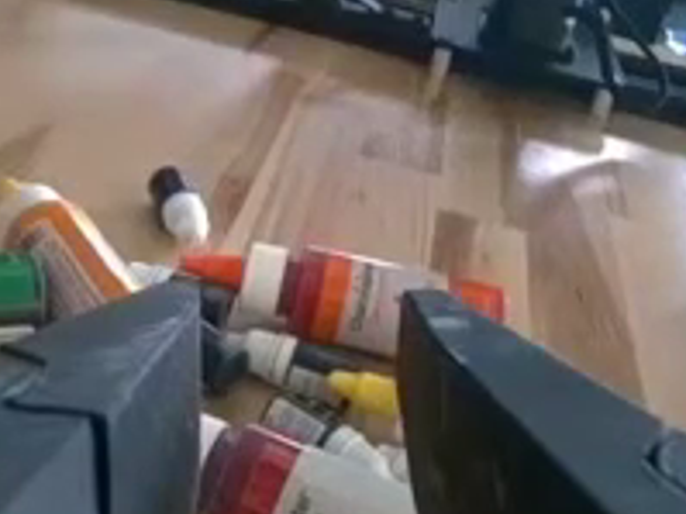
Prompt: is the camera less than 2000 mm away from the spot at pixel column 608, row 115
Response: yes

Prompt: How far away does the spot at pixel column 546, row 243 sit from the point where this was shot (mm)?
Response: Depth: 555 mm.

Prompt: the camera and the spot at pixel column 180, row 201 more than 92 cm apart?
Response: no

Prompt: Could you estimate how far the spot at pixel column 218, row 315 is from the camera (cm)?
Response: Somewhere near 40.4 cm.

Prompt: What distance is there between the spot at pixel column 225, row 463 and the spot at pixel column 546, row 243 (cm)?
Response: It comes to 27.8 cm.

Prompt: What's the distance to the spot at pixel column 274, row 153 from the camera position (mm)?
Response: Roughly 568 mm.

